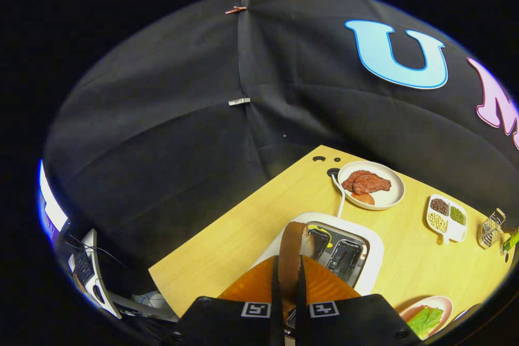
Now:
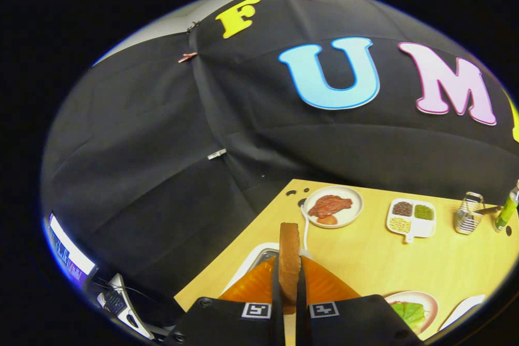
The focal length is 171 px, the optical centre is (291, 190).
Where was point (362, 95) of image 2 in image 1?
[429, 80]
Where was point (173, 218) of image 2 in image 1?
[169, 166]
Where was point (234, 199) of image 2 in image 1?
[245, 157]
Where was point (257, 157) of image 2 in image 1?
[284, 113]
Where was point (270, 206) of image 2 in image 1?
[290, 170]
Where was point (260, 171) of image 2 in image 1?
[282, 130]
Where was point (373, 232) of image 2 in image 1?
[411, 223]
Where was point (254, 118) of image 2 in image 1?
[296, 71]
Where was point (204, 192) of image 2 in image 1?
[213, 142]
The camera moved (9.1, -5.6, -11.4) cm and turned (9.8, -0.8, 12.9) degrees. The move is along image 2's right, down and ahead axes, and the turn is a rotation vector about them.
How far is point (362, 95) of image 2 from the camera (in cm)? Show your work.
Match in image 1: (429, 80)
Lens distortion: too large to triangulate
Estimated depth: about 43.5 cm
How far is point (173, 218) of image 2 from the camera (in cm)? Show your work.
Match in image 1: (169, 166)
Lens distortion: too large to triangulate
Estimated depth: about 65.2 cm
